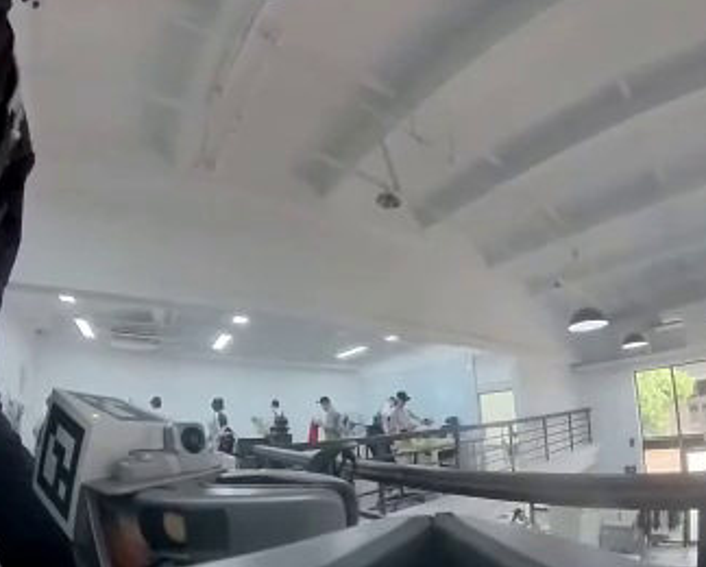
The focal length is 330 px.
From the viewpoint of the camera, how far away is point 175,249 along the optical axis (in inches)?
115.63

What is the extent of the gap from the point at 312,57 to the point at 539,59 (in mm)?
1744

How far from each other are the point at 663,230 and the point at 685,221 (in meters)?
0.342

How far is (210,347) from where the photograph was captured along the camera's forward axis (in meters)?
6.008

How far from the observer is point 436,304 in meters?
4.277

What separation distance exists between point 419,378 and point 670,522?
21.149 ft

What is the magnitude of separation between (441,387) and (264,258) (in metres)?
3.738

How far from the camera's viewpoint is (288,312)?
3.267 meters

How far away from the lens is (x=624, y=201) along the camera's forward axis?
3.322 m

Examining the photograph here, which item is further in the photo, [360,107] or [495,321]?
[495,321]

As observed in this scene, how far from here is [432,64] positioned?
239.5 cm

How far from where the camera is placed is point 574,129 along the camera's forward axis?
268.5 cm

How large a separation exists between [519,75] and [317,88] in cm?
164.9

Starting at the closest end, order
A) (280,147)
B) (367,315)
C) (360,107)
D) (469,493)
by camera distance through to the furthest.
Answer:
(469,493), (360,107), (280,147), (367,315)

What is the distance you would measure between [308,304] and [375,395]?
10.348 feet

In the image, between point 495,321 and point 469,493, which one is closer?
point 469,493

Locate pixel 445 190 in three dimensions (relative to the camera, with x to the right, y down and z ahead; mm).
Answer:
(1082, -1155, 3929)

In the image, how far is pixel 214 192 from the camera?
3.285 meters

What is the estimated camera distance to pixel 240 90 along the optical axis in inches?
91.61

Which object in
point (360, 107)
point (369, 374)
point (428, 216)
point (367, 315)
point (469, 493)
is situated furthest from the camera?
point (369, 374)

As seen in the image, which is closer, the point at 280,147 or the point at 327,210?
the point at 280,147

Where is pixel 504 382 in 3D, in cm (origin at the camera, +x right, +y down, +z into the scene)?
(254.0, 163.7, 497.4)

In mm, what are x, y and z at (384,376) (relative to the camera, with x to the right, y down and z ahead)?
(553, 1701, 5921)
